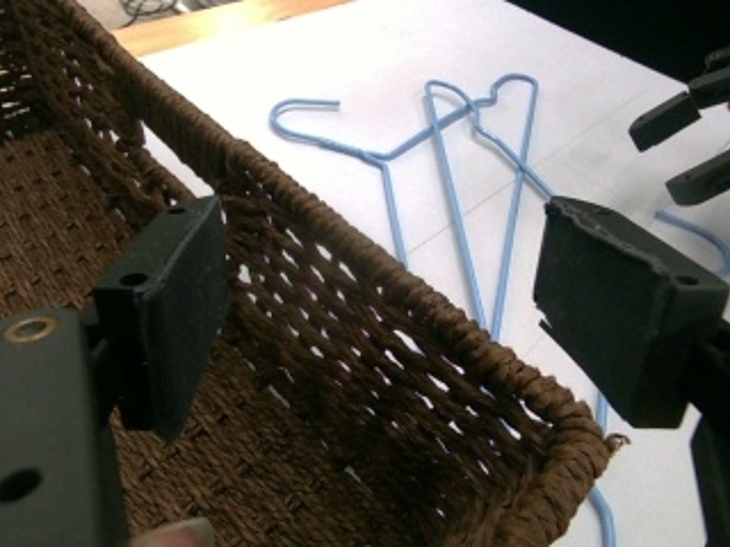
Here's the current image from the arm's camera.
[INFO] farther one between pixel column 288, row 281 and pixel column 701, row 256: pixel column 701, row 256
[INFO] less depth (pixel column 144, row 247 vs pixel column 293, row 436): pixel column 144, row 247
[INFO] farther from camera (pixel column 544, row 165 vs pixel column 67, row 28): pixel column 544, row 165
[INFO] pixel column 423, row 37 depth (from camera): 0.515 m
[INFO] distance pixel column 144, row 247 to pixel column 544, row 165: 0.366 m
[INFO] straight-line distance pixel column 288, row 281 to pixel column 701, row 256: 0.308 m
